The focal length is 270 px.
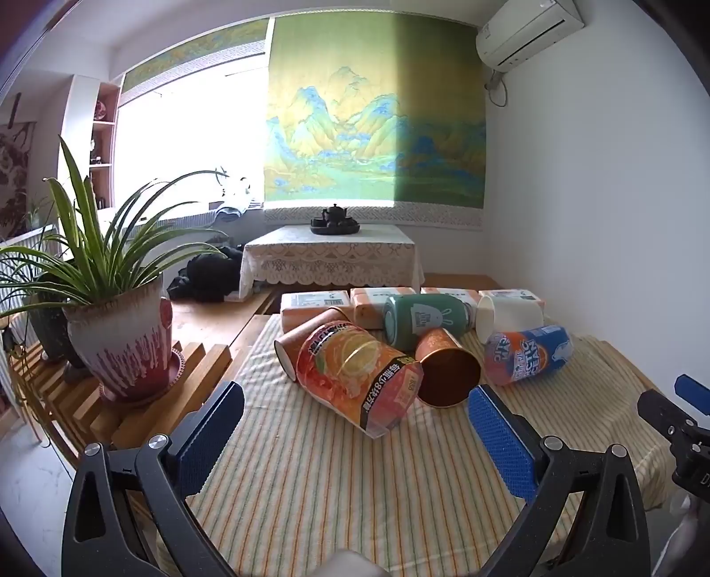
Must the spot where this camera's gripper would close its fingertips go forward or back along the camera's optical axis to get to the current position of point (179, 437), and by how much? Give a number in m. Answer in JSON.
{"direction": "back", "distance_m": 0.069}

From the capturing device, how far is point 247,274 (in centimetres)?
109.2

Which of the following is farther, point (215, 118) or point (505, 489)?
point (215, 118)

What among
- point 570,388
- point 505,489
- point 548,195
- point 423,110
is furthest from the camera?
point 423,110

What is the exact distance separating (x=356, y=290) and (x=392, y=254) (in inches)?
24.90

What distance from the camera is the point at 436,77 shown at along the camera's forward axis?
1.281 meters

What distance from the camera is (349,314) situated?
407mm

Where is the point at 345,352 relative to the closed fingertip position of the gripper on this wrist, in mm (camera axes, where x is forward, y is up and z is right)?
(99, -8, -8)

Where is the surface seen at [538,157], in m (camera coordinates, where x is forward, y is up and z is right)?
(1.056, 0.765, 0.970)

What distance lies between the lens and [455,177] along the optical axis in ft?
5.146

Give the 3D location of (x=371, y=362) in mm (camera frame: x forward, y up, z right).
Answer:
(218, -49, 13)

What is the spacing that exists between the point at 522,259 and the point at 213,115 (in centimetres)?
232.5

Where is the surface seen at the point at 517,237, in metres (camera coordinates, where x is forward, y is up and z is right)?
(1.398, 0.385, 0.964)

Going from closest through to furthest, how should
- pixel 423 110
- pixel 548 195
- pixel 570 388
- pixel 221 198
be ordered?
pixel 570 388
pixel 548 195
pixel 423 110
pixel 221 198

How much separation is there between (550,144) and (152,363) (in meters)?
1.636

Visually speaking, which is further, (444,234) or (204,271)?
(444,234)

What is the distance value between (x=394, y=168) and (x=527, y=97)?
38.76 inches

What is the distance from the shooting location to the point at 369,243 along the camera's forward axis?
105.3 centimetres

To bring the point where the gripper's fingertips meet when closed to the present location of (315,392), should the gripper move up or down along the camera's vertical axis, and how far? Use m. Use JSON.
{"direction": "down", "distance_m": 0.048}

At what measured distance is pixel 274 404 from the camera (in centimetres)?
27.0

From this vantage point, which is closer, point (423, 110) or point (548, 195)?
point (548, 195)

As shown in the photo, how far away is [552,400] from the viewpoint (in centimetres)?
25.7

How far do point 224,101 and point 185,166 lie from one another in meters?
0.604

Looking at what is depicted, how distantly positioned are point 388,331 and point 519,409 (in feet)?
0.660

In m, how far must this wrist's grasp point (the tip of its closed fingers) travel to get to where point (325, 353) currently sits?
0.108

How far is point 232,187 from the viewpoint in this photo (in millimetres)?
1679

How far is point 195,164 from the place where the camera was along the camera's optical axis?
5.363 ft
